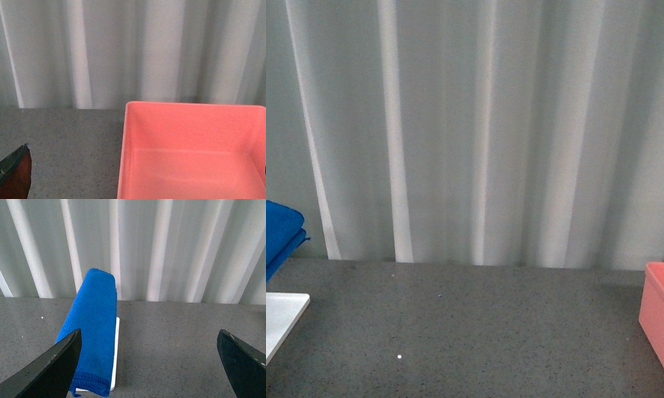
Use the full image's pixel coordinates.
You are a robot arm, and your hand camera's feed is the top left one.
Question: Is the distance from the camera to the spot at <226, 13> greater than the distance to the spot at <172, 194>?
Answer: yes

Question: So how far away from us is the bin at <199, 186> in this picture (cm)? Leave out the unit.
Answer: 48.0

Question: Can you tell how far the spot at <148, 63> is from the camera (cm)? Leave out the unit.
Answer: 62.6

